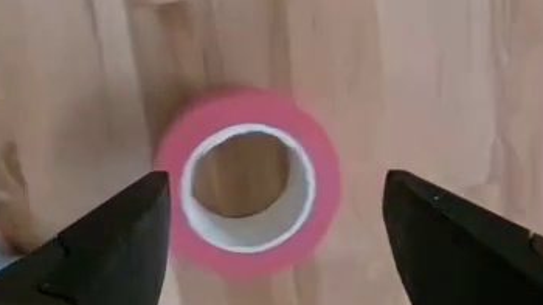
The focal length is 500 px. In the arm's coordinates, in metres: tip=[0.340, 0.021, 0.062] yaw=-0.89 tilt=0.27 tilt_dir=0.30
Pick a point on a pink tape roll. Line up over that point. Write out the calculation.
Pink tape roll: pixel (247, 183)
Spot straight below the gripper: (245, 131)
Offset right in the picture ~ 0.001 m
Offset up in the picture ~ -0.020 m
Picture right, in the arm's axes = (cos(yaw), sin(yaw)) = (cos(-0.89), sin(-0.89)) = (0.629, -0.777)
Picture up, in the arm's axes = (-sin(yaw), cos(yaw)) = (0.777, 0.629)
Move = offset right * picture right + offset up * picture up = 0.001 * (0.629, -0.777) + (-0.020) * (0.777, 0.629) = (-0.015, -0.013) m
Goal = tip + move = (0.340, 0.021) + (-0.015, -0.013) = (0.325, 0.008) m
Distance to move = sqrt((-0.015)**2 + (-0.013)**2) = 0.01985 m
Lined up before moving (within 0.02 m)? 0.01985 < 0.02, so yes
